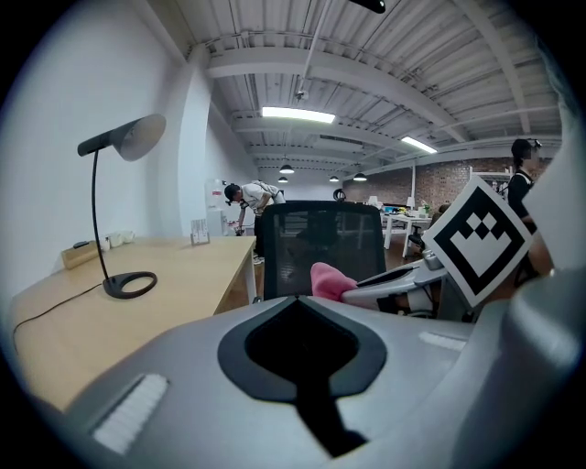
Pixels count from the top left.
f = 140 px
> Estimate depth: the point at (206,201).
That's 176.5 centimeters.
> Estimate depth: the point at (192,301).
That's 27.1 centimeters.
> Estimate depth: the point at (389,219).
That's 258.8 centimeters.
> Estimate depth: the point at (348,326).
That's 6.3 centimeters.
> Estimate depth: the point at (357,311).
That's 7.7 centimeters.
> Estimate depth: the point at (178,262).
That's 45.3 centimeters.
